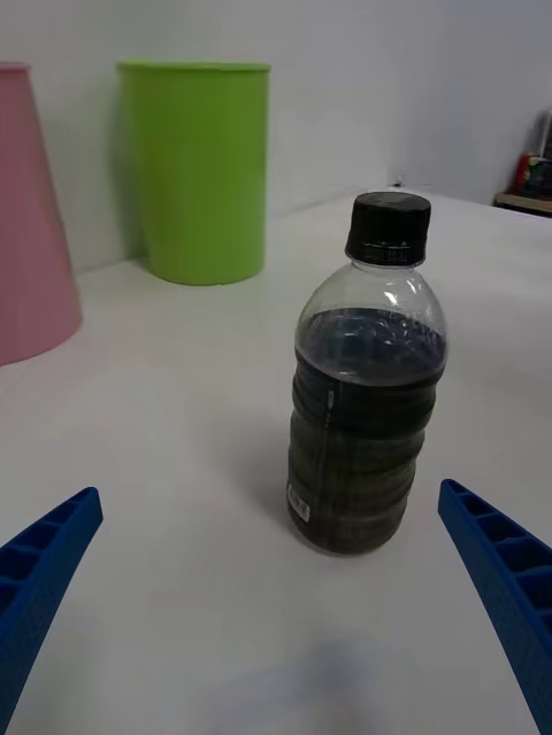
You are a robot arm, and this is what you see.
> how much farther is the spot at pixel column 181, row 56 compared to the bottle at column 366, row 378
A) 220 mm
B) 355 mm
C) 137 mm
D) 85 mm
B
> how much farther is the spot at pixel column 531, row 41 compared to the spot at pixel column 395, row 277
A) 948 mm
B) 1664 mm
A
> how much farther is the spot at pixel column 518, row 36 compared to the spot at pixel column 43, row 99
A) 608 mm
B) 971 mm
A
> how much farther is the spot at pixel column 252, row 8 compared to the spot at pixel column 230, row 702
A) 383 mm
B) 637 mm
A
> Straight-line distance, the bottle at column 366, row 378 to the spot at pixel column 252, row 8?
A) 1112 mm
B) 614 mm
B
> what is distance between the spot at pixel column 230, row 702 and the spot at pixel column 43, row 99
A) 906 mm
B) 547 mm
B
